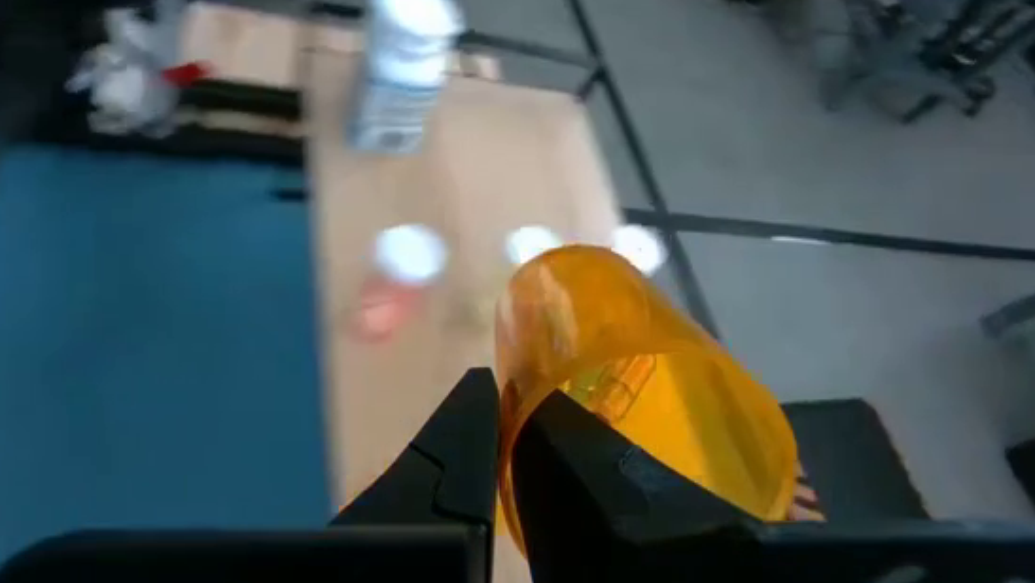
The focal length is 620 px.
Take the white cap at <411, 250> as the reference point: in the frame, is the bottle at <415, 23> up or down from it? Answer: up
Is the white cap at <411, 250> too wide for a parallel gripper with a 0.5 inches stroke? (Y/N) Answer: Y.
